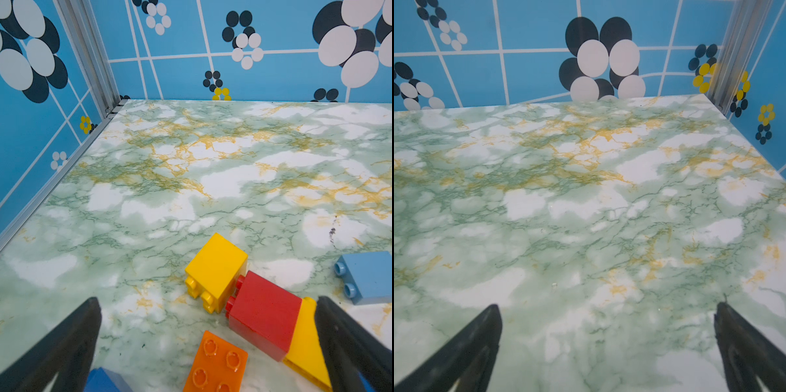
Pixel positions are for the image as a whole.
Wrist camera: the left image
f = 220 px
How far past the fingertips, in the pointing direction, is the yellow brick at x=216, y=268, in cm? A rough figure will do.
About 6 centimetres.

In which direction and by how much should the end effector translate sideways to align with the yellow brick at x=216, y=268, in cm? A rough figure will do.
1 centimetre to the right.

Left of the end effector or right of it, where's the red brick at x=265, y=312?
Right.

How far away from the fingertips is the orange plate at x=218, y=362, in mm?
About 74 millimetres.

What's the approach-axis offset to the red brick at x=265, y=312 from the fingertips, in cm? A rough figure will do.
About 3 centimetres.

